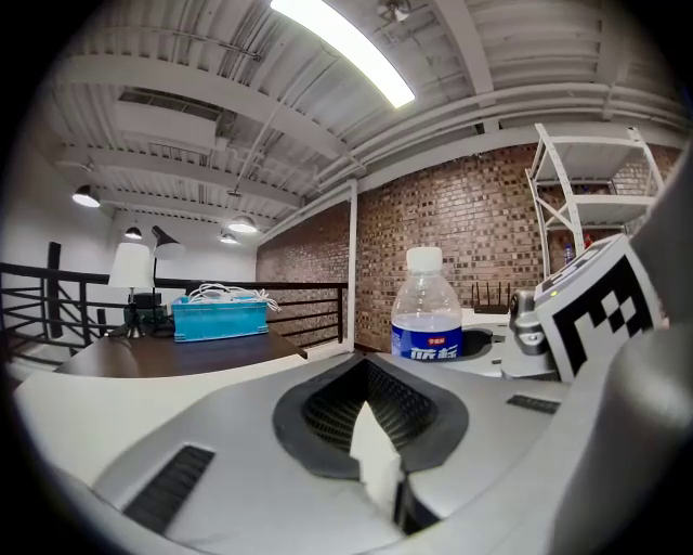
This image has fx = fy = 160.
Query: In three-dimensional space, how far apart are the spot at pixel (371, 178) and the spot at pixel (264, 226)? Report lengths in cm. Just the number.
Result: 340.5
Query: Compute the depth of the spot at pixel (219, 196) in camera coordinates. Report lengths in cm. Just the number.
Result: 281.1
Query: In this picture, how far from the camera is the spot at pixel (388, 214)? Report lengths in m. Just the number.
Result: 1.928
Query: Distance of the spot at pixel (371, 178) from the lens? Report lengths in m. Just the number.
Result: 2.106
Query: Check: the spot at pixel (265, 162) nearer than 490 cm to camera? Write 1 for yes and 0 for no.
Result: 1
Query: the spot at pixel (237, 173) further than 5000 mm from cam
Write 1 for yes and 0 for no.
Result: 0
